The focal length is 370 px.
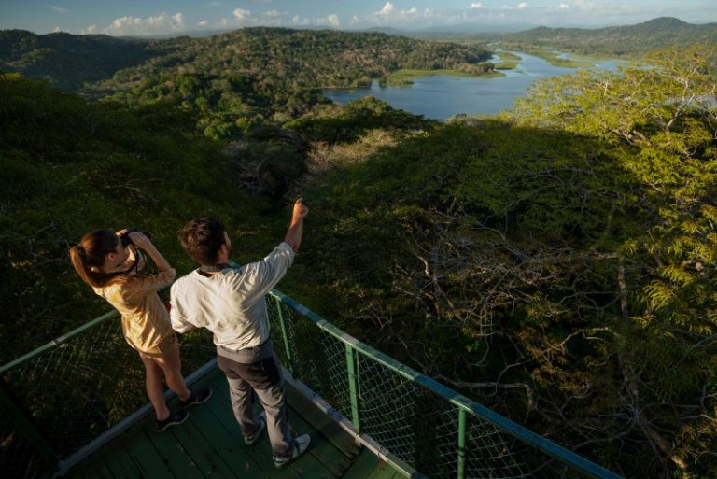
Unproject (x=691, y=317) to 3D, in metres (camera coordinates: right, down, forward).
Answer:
(4.79, 1.13, 5.30)

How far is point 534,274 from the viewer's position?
7.07 m

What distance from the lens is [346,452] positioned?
8.02ft

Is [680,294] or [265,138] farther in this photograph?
[265,138]

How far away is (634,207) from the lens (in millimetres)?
8102

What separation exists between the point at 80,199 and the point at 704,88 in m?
12.6

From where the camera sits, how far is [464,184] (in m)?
9.72

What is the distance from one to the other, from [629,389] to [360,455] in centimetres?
502

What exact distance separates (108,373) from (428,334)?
5.50 meters

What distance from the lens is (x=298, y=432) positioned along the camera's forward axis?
258cm

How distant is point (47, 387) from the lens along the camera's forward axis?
11.5 feet

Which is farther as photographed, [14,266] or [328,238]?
[328,238]

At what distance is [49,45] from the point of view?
223 feet

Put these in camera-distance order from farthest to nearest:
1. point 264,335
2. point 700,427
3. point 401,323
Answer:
1. point 401,323
2. point 700,427
3. point 264,335

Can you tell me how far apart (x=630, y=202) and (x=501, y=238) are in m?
2.54

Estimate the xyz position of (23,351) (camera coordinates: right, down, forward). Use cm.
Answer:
(-377, 126, 415)

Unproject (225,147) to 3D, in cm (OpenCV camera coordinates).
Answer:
(-686, -477, 1900)

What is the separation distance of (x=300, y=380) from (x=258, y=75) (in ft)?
265

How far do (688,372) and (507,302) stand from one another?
2.78 m

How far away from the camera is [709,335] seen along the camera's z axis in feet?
17.0

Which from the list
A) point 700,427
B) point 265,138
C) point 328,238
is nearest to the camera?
point 700,427

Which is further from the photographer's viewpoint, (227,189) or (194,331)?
(227,189)

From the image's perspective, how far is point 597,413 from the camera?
5.51m
